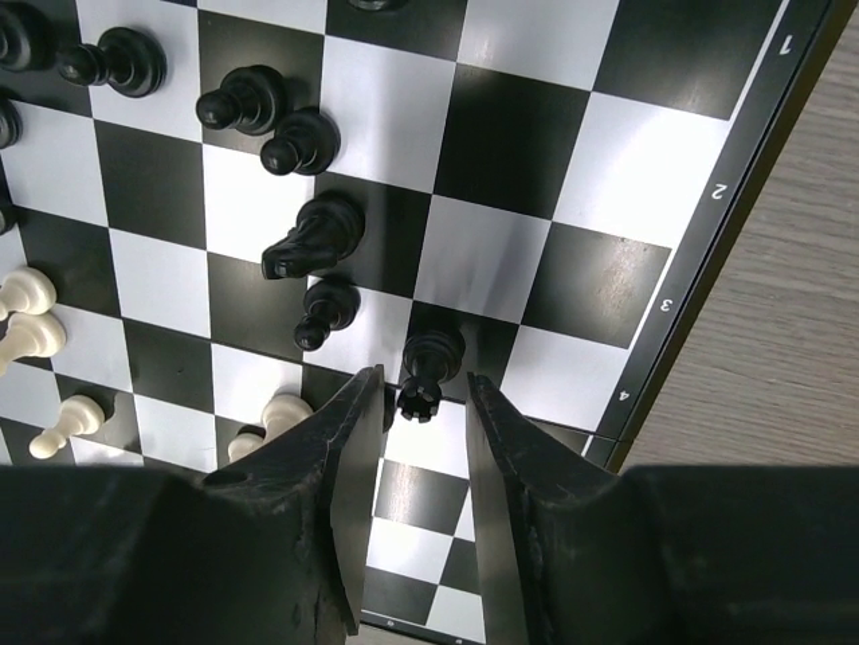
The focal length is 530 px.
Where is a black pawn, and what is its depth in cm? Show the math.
Location: (126, 61)
Opposite edges: (68, 48), (166, 71)
Size in pixels = √((166 − 68)² + (71 − 48)²) = 101 px
Physical size ≈ 2.2 cm
Depth = focal length × physical size / size in pixels = 530 × 2.2 / 101 = 11.5 cm
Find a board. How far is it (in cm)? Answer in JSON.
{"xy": [546, 160], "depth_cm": 12.8}
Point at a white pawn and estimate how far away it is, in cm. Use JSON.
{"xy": [82, 415], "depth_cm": 19.2}
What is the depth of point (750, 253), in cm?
14.6
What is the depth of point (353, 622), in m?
0.100
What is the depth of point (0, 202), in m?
0.156
